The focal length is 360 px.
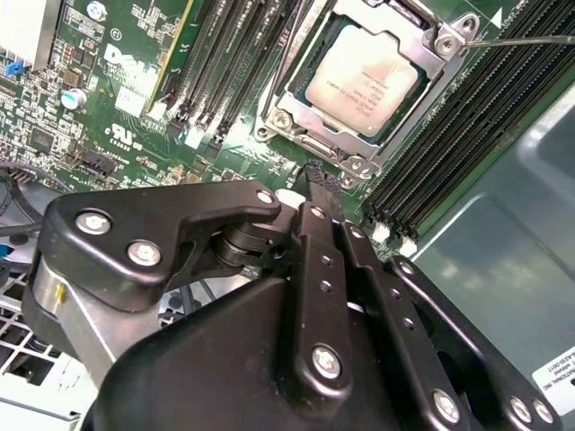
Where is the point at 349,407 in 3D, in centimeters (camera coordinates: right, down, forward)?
(1.2, 3.6, 6.5)

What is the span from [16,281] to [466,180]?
0.281 m

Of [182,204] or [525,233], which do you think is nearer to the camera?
[182,204]

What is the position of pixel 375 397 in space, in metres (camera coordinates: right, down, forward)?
(0.018, 0.036, 0.070)

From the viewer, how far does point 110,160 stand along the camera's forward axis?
19.9cm

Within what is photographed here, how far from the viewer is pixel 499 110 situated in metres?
0.180

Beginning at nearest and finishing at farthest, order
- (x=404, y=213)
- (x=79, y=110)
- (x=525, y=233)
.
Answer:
(x=525, y=233)
(x=79, y=110)
(x=404, y=213)

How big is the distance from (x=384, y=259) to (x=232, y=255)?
0.150 metres

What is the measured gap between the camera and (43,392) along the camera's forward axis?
187mm

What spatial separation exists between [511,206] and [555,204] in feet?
0.070

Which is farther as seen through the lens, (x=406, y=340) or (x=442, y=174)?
(x=442, y=174)

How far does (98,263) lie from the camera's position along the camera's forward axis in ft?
0.213

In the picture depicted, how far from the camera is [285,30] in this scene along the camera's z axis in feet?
0.532

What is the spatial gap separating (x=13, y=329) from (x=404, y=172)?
240 millimetres

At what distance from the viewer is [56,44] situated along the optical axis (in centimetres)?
16.8

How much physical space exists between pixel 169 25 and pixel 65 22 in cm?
4.9

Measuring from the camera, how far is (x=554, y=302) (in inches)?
5.41

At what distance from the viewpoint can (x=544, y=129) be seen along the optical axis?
0.182 m

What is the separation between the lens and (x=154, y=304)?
0.075 m

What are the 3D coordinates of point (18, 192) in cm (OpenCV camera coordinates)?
(-15.9, -1.3, 21.0)

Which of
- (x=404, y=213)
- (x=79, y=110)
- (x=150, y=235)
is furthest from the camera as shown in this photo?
(x=404, y=213)

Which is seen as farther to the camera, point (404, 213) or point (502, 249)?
point (404, 213)

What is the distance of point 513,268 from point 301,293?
131mm
